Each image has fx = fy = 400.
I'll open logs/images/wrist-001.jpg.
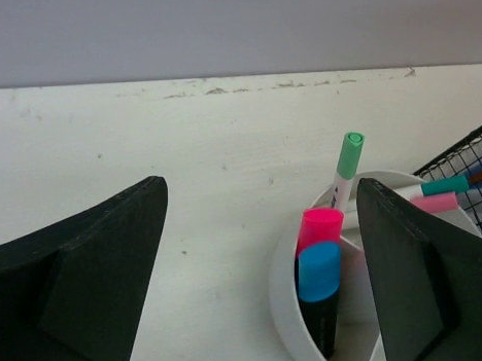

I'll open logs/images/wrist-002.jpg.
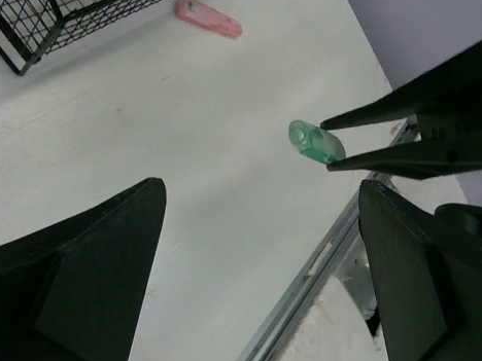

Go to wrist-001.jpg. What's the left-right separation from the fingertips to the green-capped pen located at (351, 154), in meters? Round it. 0.05 metres to the right
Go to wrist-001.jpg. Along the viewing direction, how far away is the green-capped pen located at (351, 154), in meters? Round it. about 0.25 metres
